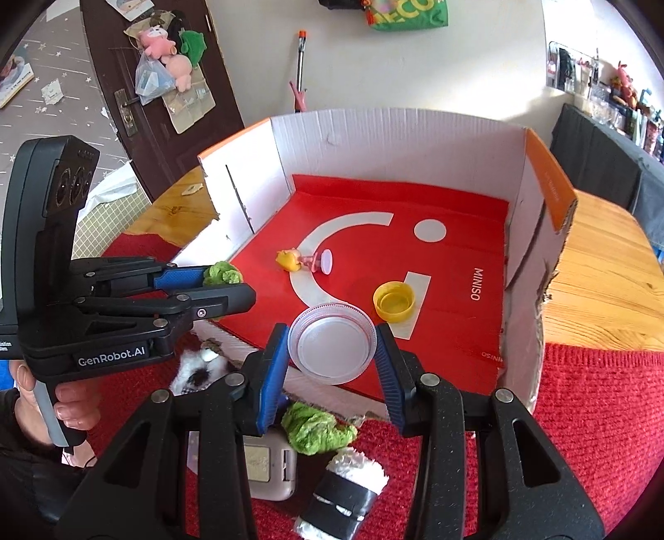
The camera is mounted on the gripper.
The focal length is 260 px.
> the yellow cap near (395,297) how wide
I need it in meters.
0.030
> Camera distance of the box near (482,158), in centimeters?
18.9
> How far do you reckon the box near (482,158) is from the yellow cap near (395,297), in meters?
0.151
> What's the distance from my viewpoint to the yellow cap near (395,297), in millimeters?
187
